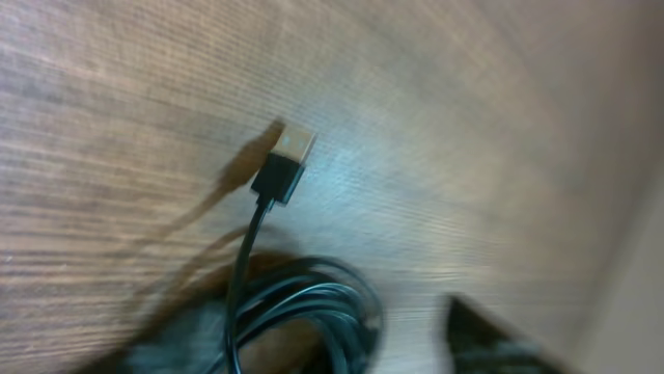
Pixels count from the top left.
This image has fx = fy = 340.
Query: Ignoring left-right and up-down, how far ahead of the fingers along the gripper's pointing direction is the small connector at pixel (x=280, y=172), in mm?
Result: 42 mm.
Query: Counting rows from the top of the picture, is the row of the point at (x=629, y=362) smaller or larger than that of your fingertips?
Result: Larger.
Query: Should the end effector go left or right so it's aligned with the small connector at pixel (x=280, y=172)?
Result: Left.
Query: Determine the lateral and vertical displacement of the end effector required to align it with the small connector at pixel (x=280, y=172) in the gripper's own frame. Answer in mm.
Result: Left: 18 mm, up: 23 mm.
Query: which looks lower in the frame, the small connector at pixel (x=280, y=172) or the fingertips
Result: The fingertips.
